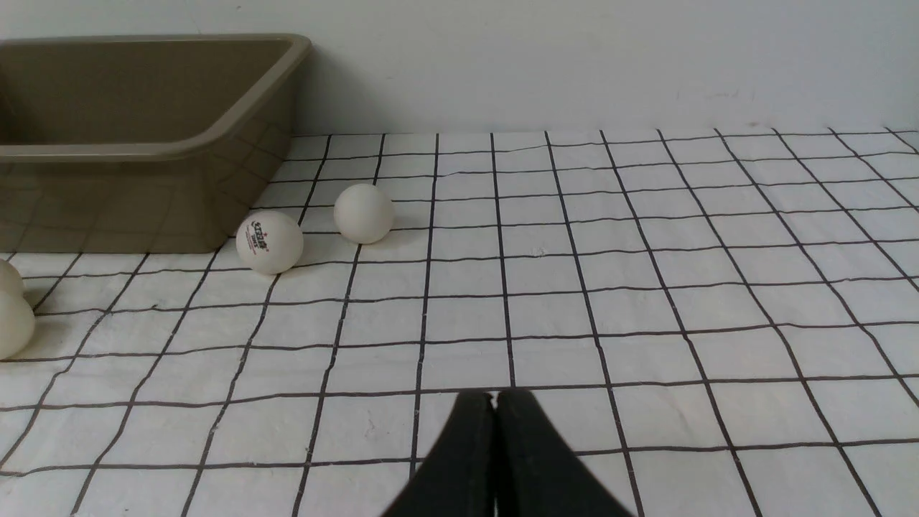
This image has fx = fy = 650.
To grasp the logo ball seen at [270, 241], the gripper must open about 4.0 cm.
In this image, the depth of the logo ball seen at [270, 241] is roughly 39.8 cm.
